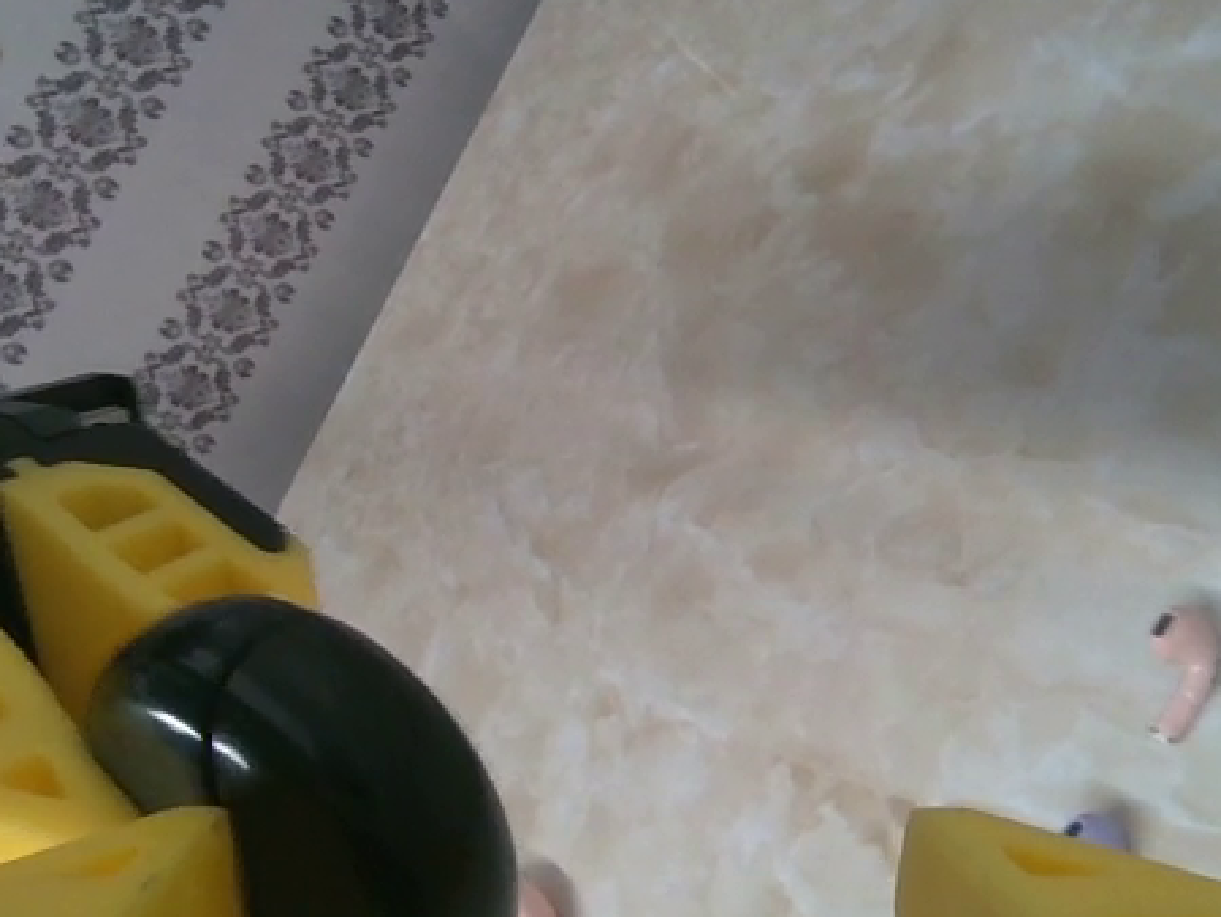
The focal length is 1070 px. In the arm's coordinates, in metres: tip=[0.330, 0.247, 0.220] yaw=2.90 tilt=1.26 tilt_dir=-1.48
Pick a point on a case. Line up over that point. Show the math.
Case: at (313, 842)
Going straight down, the gripper lands: below the image
Gap right in the image ≈ -0.014 m
Gap up in the image ≈ 0.001 m
Image right, in the arm's axes = (cos(yaw), sin(yaw)) = (cos(2.90), sin(2.90)) = (-0.971, 0.239)
Image up, in the arm's axes = (-sin(yaw), cos(yaw)) = (-0.239, -0.971)
Move = gap right · image right + gap up · image up = -0.014 · (-0.971, 0.239) + 0.001 · (-0.239, -0.971) = (0.013, -0.004) m
New position = tip + move = (0.330, 0.247) + (0.013, -0.004) = (0.343, 0.243) m
Length of the move = √(0.013² + (-0.004)²) = 0.014 m
Lined up before moving (within 0.02 m)? 0.014 < 0.02, so yes
